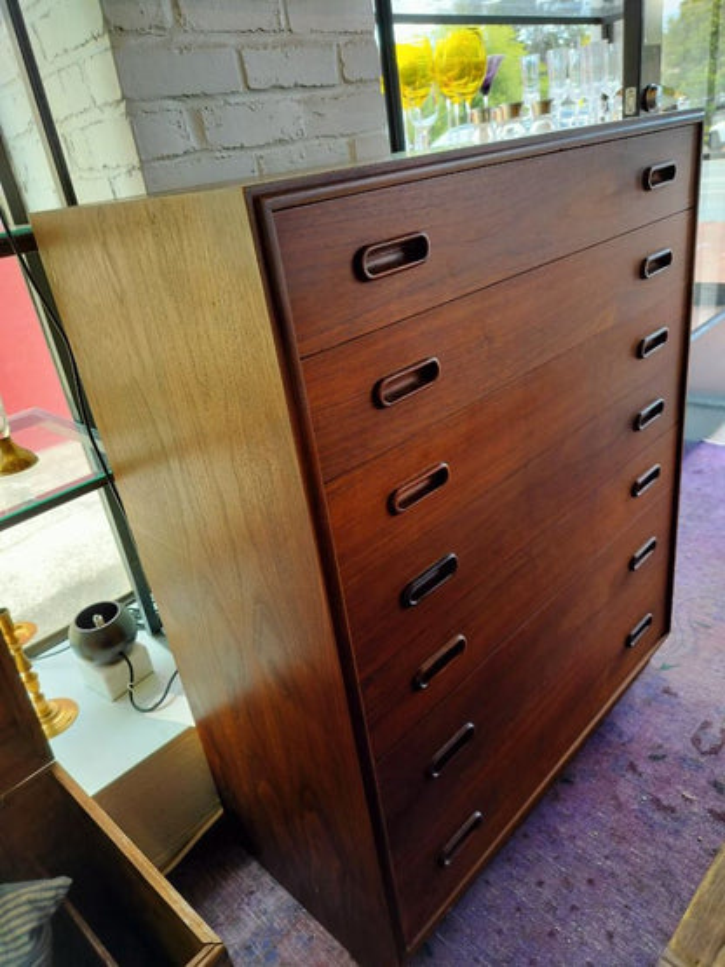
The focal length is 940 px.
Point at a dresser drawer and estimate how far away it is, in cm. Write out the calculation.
Location: (518, 722)
Edges: (396, 882), (668, 502)
Apparent size = √((668 − 396)² + (882 − 502)²) = 467 px
True size ≈ 76.7 cm
Distance = focal length × true size / apparent size = 940 × 76.7 / 467 = 154.4 cm
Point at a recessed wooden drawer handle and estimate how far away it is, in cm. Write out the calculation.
Location: (392, 256)
Edges: (356, 267), (429, 243)
Apparent size = √((429 − 356)² + (267 − 243)²) = 77 px
True size ≈ 9.0 cm
Distance = focal length × true size / apparent size = 940 × 9.0 / 77 = 109.9 cm
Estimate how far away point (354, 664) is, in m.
1.20
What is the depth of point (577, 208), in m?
1.32
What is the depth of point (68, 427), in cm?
158.3
